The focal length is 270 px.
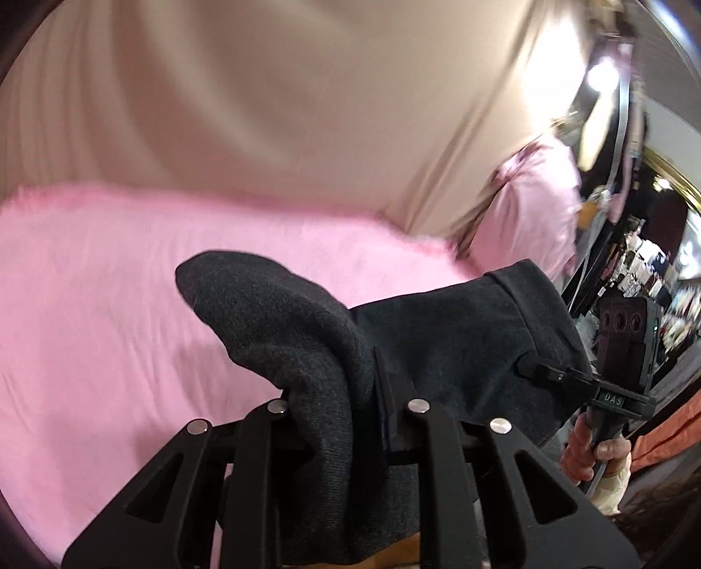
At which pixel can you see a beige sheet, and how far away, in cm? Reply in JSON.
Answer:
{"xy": [285, 96], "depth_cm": 39.0}

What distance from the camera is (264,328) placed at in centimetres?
9.3

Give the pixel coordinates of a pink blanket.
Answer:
(110,307)

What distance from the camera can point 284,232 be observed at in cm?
56.5

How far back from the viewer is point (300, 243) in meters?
0.561

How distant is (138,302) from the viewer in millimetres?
270

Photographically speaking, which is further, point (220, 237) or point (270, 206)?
point (270, 206)

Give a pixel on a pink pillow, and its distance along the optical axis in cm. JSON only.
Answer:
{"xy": [535, 210], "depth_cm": 63.3}

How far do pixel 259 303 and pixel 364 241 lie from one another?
0.607 metres

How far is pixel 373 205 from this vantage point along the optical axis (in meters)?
0.711

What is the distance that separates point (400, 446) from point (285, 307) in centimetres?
6.1

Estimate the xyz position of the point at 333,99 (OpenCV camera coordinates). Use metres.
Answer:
(-0.034, -0.356, 0.424)

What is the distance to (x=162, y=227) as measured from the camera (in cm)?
40.7

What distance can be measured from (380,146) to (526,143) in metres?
0.561

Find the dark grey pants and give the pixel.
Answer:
(438,333)

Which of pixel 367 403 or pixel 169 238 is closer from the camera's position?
pixel 367 403

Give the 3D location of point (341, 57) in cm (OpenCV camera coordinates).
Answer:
(-1.7, -41.9, 36.0)

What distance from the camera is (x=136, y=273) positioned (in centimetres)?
30.1

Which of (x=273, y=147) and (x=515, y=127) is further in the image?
(x=515, y=127)

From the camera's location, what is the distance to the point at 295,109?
41.6 centimetres

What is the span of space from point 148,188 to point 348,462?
641 millimetres
